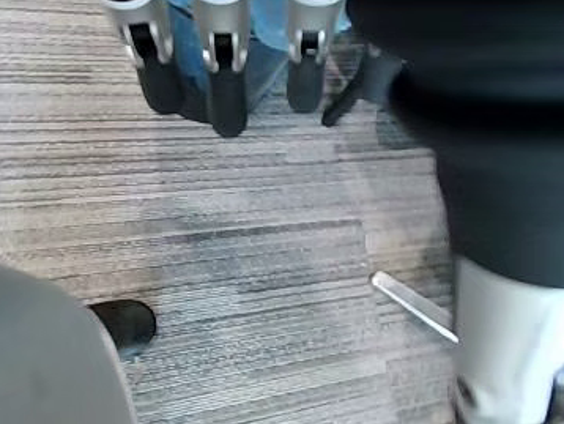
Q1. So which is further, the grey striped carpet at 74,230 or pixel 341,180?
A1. Pixel 341,180

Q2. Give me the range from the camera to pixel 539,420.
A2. 7.3 cm

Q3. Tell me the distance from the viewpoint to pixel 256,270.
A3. 61.0 cm

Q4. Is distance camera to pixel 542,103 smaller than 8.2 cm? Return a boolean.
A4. True

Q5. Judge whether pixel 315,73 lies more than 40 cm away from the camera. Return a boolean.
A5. False

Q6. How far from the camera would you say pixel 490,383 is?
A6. 7.2 cm

